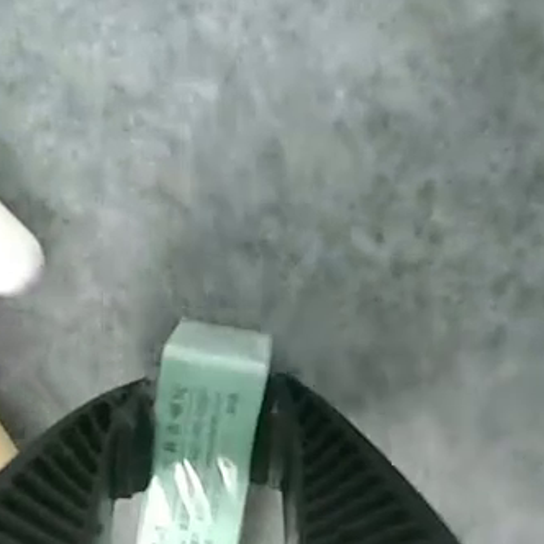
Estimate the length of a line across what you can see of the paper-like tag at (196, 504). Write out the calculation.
Actual size ~ 1.6 cm
Opposite edges: (146, 496), (243, 512)
Apparent size = sqrt((243 - 146)**2 + (512 - 496)**2) = 98 px
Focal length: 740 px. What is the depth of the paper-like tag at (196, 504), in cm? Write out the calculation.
Depth = focal length * actual size / apparent size = 740 * 1.6 / 98 = 12.1 cm
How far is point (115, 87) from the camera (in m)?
0.12
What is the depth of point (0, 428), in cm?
12.6
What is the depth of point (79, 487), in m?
0.10
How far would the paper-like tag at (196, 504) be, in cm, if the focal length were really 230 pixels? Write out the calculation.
Depth = focal length * actual size / apparent size = 230 * 1.6 / 98 = 3.8 cm
